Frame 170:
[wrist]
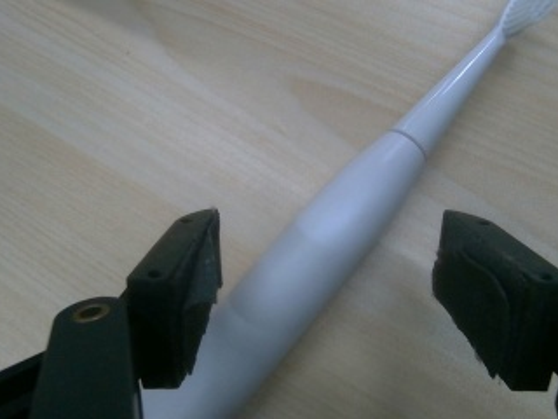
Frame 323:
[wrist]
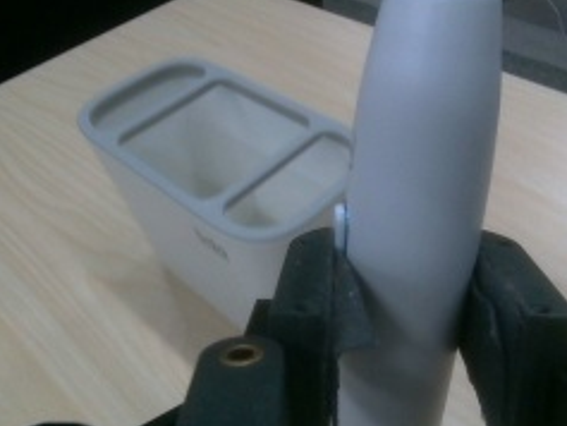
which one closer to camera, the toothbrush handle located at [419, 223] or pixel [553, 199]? the toothbrush handle located at [419, 223]
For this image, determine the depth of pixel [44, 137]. around 467 millimetres
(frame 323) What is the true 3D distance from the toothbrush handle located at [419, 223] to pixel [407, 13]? around 31 millimetres
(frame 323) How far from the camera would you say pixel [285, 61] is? around 500 millimetres
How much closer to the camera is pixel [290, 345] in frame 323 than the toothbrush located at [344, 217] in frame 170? 49 millimetres
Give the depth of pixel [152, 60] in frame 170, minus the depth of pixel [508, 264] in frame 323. 81 millimetres
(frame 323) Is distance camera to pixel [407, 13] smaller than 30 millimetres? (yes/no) no
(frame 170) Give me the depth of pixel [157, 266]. around 70 millimetres
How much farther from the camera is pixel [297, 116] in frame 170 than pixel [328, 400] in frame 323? 74 millimetres
